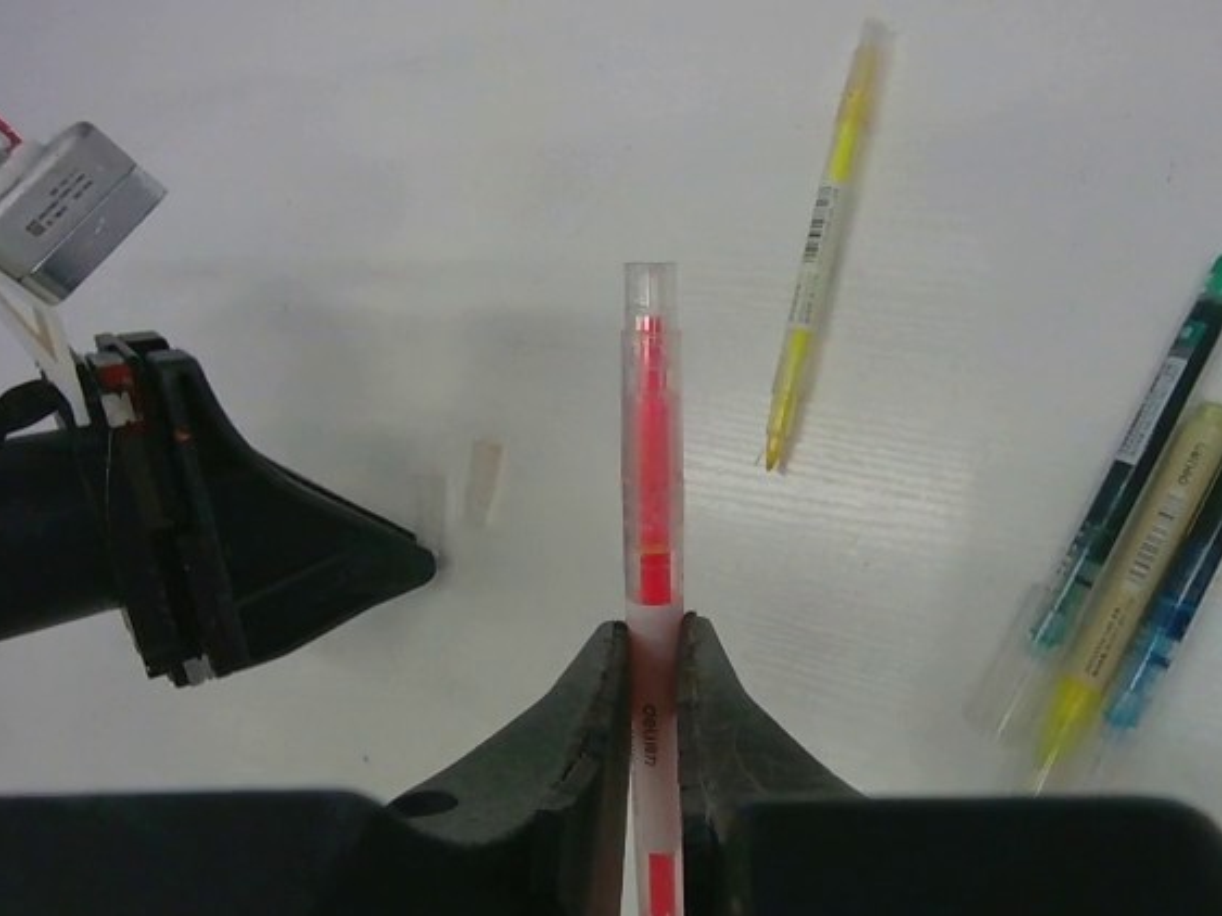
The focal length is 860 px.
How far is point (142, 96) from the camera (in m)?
0.47
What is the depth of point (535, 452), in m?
0.32
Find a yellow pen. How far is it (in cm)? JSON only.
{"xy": [1184, 478], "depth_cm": 21.5}
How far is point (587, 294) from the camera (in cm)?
31.7
